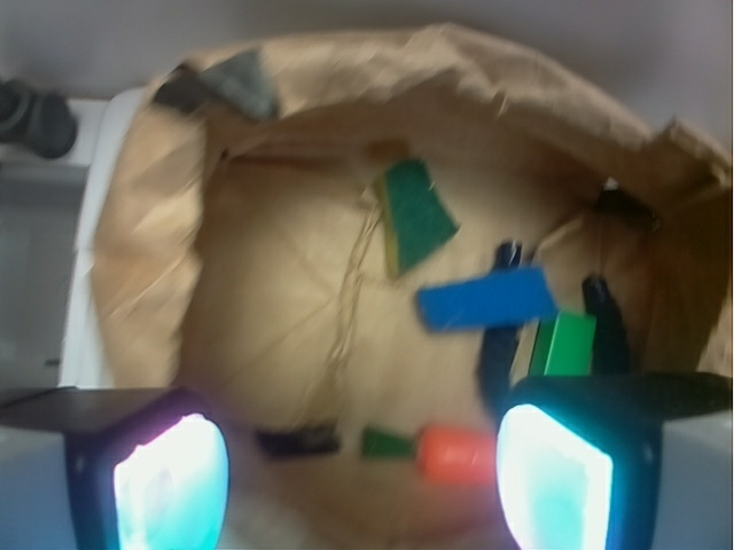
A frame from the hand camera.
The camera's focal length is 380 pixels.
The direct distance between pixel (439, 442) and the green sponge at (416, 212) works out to 12.7cm.
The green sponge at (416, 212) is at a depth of 20.6cm.
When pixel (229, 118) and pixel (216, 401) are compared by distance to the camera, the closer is pixel (229, 118).
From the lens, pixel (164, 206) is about 12.1cm away.
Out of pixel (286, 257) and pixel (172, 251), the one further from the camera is pixel (286, 257).
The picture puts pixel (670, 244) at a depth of 18.6cm.
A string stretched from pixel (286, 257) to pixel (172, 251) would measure 10.4cm.
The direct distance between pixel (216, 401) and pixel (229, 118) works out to 15.9cm.
